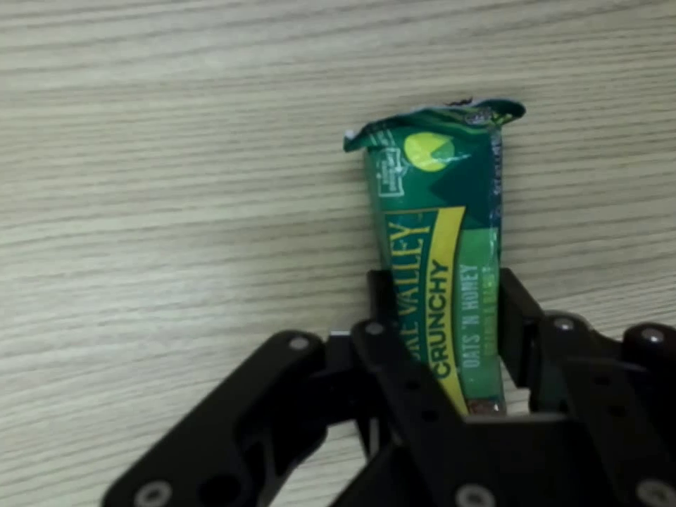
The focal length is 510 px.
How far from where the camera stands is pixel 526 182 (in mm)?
177

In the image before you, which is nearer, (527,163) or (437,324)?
(437,324)

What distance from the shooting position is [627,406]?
87 mm

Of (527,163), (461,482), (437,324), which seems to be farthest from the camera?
(527,163)

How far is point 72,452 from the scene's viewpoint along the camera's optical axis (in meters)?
0.181

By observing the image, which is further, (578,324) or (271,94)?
(271,94)

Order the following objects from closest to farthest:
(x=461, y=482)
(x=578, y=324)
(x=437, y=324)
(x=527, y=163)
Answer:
(x=461, y=482)
(x=578, y=324)
(x=437, y=324)
(x=527, y=163)

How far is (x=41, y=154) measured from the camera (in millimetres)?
163

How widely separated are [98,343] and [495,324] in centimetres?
13.0

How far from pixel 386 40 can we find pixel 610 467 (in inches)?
5.39

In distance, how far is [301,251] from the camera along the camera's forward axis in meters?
0.175

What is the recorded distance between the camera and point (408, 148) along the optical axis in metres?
0.148

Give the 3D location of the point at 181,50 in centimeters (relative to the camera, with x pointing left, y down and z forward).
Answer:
(4.9, -6.3, 16.1)

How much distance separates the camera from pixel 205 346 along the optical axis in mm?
178

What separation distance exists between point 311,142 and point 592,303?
0.383 ft

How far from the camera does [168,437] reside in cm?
9.2

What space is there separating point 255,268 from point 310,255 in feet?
0.062

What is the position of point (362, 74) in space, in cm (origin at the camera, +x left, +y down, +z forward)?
(-0.8, -5.8, 16.6)

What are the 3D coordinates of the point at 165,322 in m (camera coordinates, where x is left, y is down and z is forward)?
(0.058, 0.023, 0.176)

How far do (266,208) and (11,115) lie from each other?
8.3cm

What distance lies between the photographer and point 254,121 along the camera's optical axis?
166mm

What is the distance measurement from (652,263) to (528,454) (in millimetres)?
133

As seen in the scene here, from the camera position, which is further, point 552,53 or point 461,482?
point 552,53
